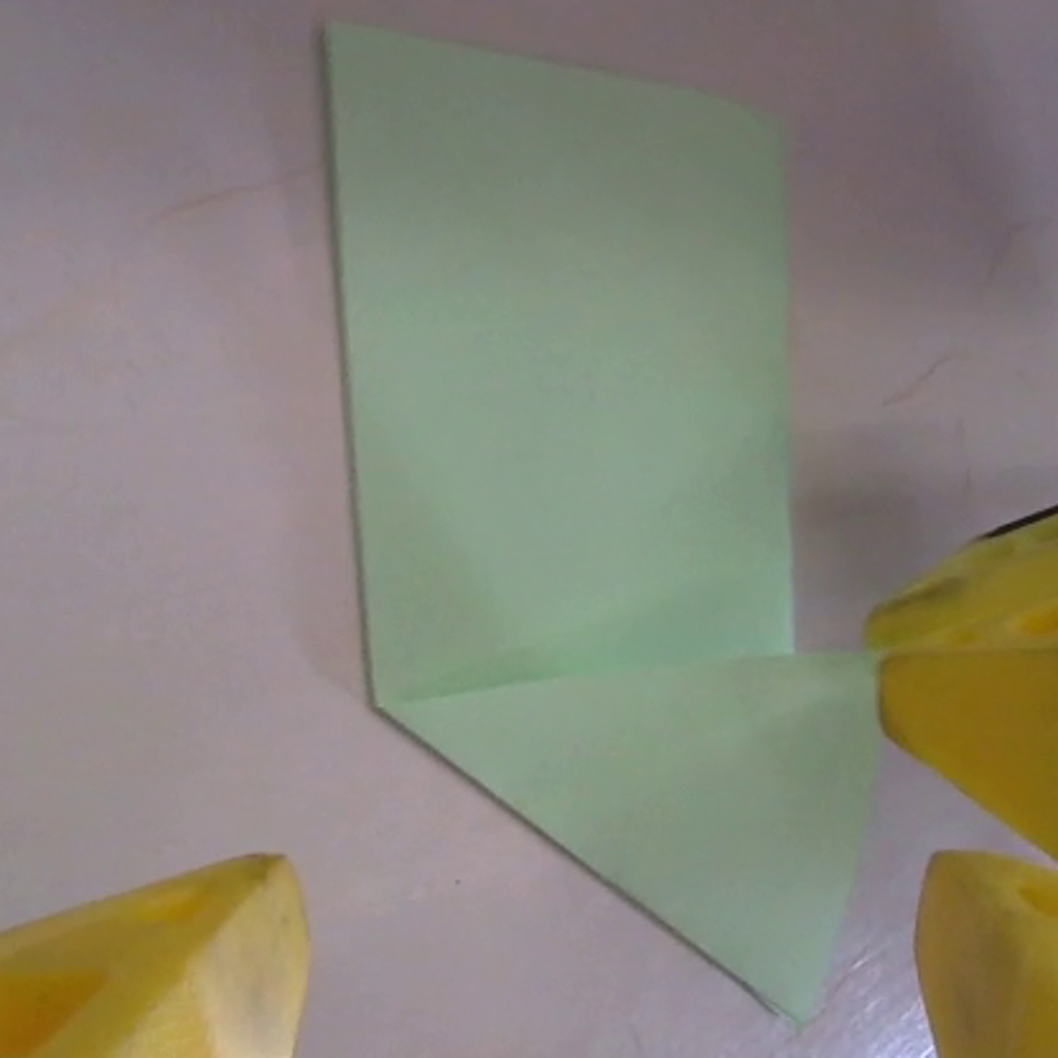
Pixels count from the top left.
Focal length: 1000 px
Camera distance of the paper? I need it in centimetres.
18
